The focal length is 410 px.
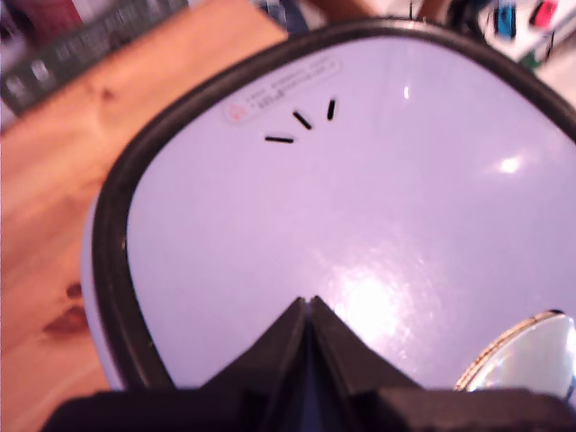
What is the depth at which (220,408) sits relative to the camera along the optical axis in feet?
0.180

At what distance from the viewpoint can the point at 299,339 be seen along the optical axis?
0.103 meters

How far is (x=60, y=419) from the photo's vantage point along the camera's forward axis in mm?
55

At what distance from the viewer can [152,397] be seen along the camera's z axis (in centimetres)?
5.7

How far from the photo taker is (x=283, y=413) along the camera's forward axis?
8.7cm

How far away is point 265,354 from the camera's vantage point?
0.305ft

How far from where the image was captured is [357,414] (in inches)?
2.62

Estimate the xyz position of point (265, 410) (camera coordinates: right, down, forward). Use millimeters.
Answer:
(-4, 33, 70)

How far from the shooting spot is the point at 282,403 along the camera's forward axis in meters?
0.084

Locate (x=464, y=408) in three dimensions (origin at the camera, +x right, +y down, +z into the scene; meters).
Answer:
(0.023, 0.025, 0.053)

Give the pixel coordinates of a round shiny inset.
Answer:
(526, 355)

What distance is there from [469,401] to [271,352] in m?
0.049
